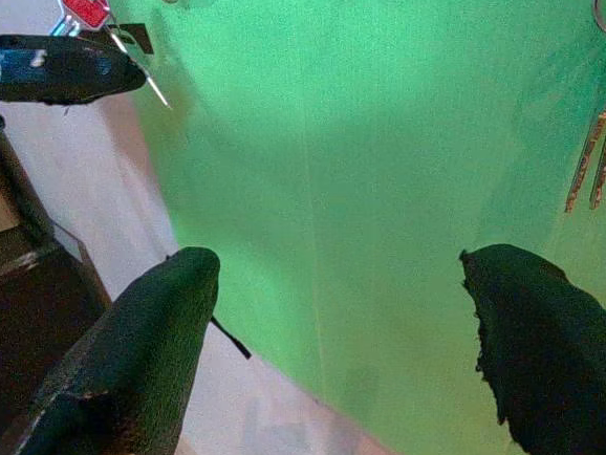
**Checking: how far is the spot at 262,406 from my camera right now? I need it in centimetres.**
41.3 cm

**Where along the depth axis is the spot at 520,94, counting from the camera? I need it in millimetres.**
125 mm

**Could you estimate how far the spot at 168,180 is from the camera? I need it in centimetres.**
31.6 cm

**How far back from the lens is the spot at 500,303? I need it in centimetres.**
8.4 cm

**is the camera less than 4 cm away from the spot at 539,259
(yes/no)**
No

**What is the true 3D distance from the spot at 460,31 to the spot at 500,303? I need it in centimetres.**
8.8 cm

